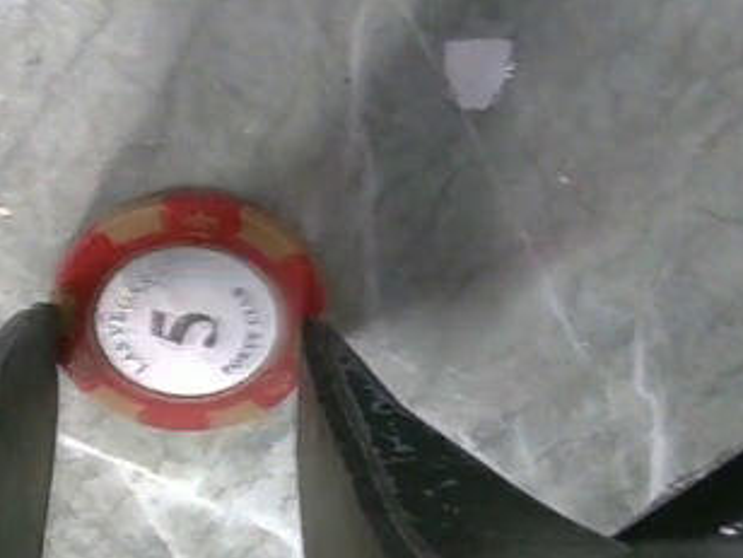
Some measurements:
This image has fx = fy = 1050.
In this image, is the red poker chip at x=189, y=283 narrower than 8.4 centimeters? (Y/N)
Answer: Y
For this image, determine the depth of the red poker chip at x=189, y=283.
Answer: approximately 5.8 inches
